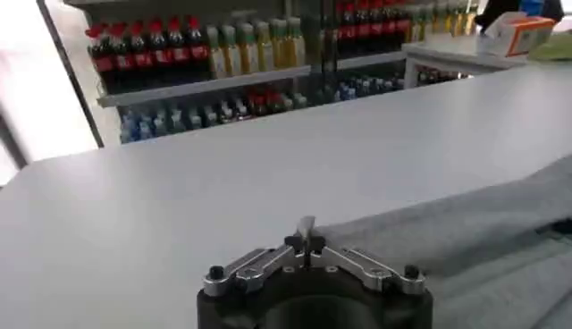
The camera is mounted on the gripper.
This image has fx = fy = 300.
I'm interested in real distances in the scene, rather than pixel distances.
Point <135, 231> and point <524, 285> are 344 millimetres apart.
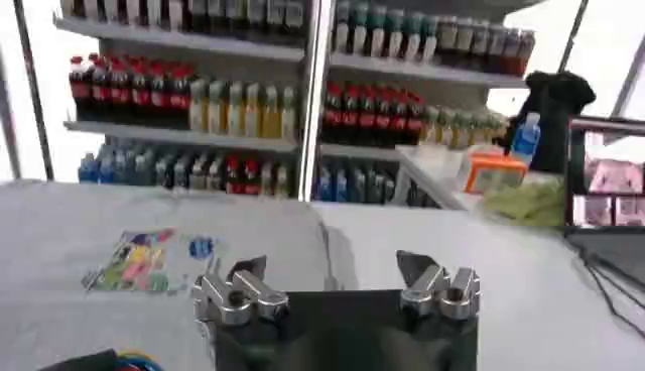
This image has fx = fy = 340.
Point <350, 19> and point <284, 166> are 618 millimetres apart.
